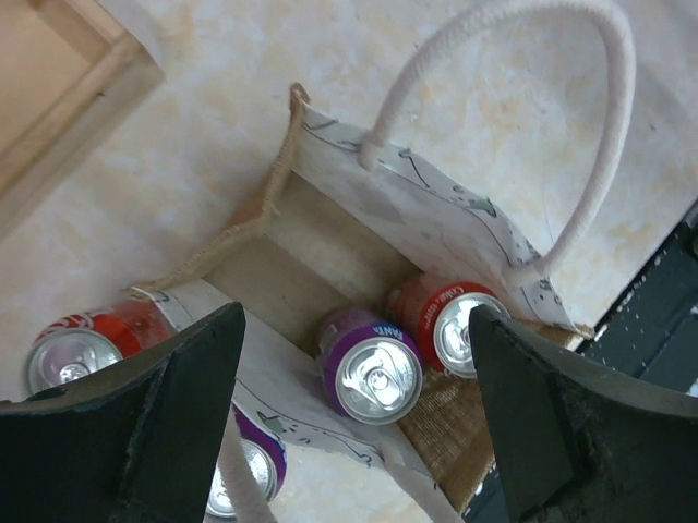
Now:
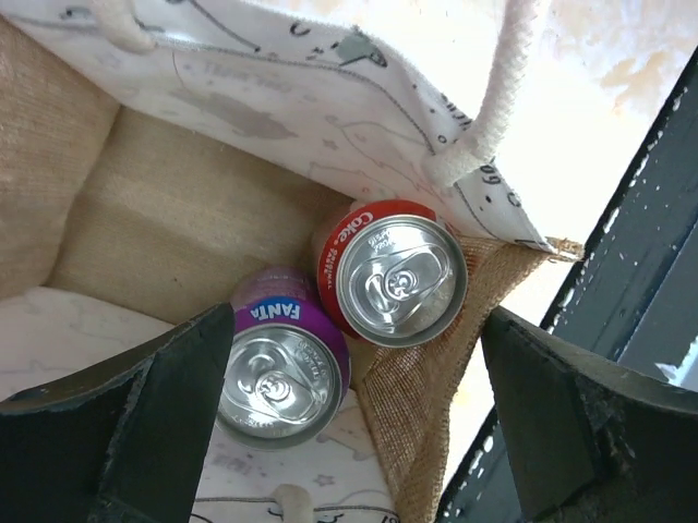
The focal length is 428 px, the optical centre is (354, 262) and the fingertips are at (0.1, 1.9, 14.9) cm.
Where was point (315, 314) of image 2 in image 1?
[411, 341]
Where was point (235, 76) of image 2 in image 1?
[397, 187]
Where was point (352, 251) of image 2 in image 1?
[448, 308]
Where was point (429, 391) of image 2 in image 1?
[470, 415]
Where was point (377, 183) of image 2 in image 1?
[446, 267]
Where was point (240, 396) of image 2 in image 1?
[355, 379]
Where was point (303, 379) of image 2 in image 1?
[398, 380]
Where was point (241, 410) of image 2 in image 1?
[351, 388]
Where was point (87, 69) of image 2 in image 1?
[316, 158]
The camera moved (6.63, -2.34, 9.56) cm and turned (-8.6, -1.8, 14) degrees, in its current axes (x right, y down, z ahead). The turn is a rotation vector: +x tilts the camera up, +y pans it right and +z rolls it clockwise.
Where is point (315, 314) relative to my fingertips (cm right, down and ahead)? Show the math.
In image 1: (411, 341)
Lens distortion: small
With the camera's turn undone = (411, 341) rotated by (8.6, 1.8, -14) degrees = (433, 259)
Disparity in x = 433 - 315 = 118 px
Pixels from centre = 433 - 354 = 79 px
Depth = (focal length * move right - pixels from centre * move ahead) / disparity = (428 * 6.63 - 79 * 9.56) / 118 = (2837.64 - 755.24) / 118 = 2082.4 / 118 = 17.6 cm
Right of the camera = (x - centre x) * depth / focal length = (315 - 354) * 17.6 / 428 = -1.6 cm
Down from the camera = (y - centre y) * depth / focal length = (314 - 262) * 17.6 / 428 = 2.1 cm
From the fingertips = (right, down, depth) - fingertips = (-1.6, 2.1, 17.6) - (0.1, 1.9, 14.9) = (-1.7, 0.2, 2.7) cm
Is that point where the fingertips would close? no
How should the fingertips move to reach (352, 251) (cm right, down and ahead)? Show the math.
In image 1: (448, 308)
Lens distortion: small
With the camera's turn undone = (448, 308) rotated by (8.6, 1.8, -14) degrees = (463, 218)
Disparity in x = 463 - 352 = 111 px
Pixels from centre = 463 - 354 = 109 px
Depth = (focal length * move right - pixels from centre * move ahead) / disparity = (428 * 6.63 - 109 * 9.56) / 111 = (2837.64 - 1042.04) / 111 = 1795.6 / 111 = 16.2 cm
Right of the camera = (x - centre x) * depth / focal length = (352 - 354) * 16.2 / 428 = -0.1 cm
Down from the camera = (y - centre y) * depth / focal length = (251 - 262) * 16.2 / 428 = -0.4 cm
From the fingertips = (right, down, depth) - fingertips = (-0.1, -0.4, 16.2) - (0.1, 1.9, 14.9) = (-0.2, -2.3, 1.3) cm
Is that point where the fingertips would close? no
